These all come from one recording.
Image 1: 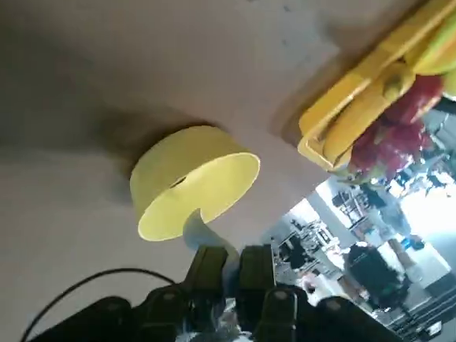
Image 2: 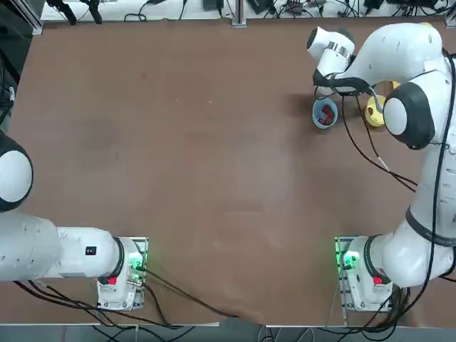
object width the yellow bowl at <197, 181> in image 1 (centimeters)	10.0
